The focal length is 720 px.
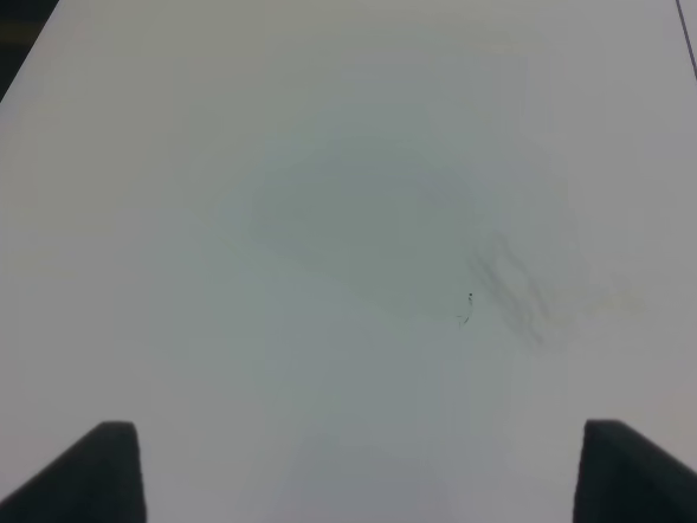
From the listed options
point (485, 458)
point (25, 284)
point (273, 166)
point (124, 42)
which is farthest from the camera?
point (124, 42)

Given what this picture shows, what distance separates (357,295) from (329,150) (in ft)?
0.375

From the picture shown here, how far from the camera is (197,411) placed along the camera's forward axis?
35.4 centimetres

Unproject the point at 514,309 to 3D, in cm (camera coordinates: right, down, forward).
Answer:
(9.2, 2.7, 40.1)

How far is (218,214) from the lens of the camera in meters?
0.431

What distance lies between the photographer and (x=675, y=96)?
519 millimetres

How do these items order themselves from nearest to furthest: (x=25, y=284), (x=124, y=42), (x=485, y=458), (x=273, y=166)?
(x=485, y=458) < (x=25, y=284) < (x=273, y=166) < (x=124, y=42)

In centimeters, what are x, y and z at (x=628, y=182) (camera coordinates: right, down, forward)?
(18.0, -5.0, 46.5)

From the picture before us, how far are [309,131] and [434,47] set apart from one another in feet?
0.422

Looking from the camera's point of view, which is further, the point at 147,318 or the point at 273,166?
the point at 273,166

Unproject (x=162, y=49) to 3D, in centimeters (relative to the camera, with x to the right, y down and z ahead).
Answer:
(-13.3, -15.2, 51.8)

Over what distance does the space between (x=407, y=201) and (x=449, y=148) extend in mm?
56

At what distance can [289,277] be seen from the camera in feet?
1.333

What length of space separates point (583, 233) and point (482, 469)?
0.553ft

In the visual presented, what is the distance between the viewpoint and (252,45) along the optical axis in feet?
1.721

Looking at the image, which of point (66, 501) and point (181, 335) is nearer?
point (66, 501)

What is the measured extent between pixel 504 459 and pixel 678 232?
0.638ft

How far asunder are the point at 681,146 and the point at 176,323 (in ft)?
1.148

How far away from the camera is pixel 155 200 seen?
17.14 inches

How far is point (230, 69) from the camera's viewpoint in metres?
0.509

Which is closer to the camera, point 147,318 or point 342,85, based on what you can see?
point 147,318

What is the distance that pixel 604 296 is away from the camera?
410 millimetres

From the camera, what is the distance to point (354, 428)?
0.352 m
